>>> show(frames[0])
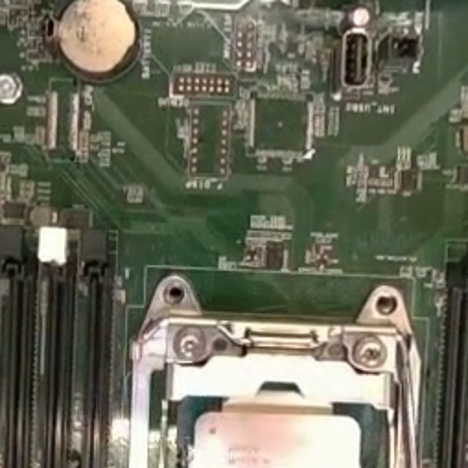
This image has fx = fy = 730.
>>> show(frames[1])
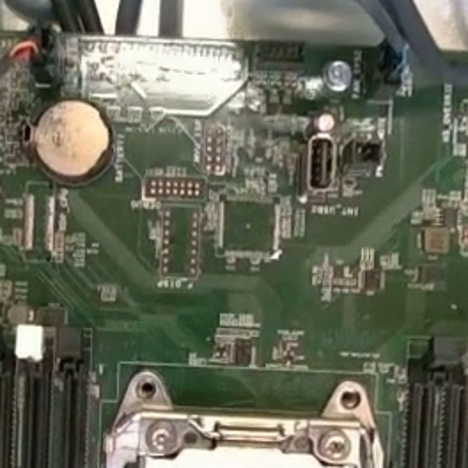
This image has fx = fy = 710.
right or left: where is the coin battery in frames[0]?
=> left
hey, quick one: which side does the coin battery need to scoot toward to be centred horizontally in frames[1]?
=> right
